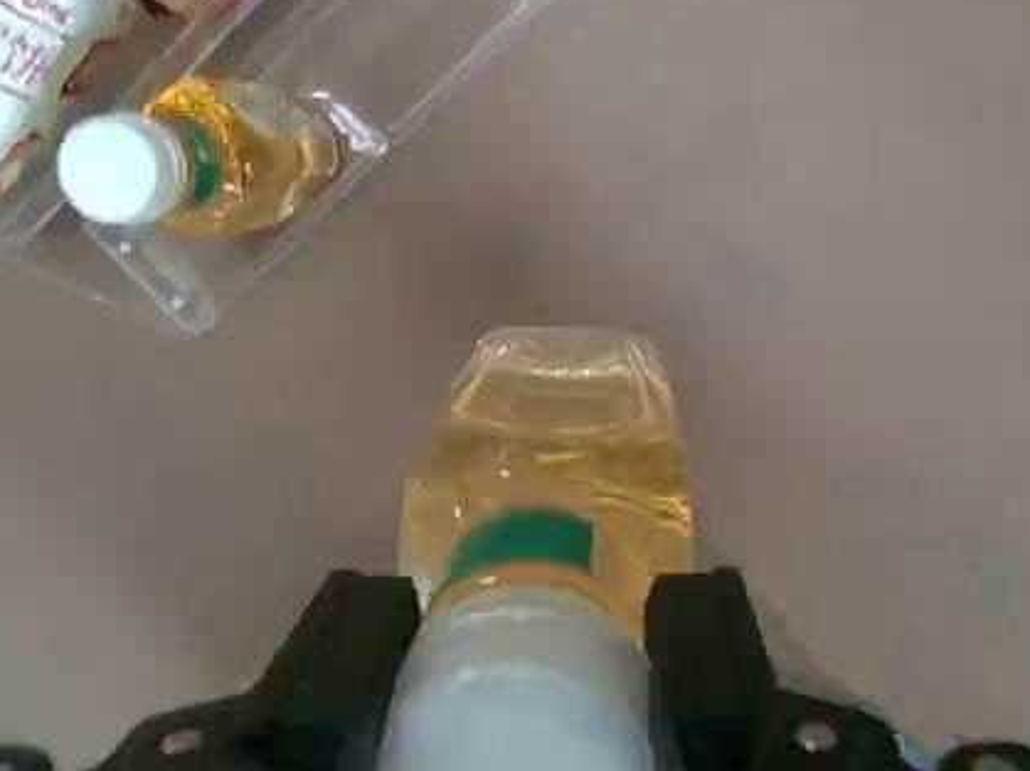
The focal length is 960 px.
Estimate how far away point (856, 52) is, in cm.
48.1
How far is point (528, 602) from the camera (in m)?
0.124
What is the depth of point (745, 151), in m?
0.492
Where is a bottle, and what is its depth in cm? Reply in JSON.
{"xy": [220, 158], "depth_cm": 38.8}
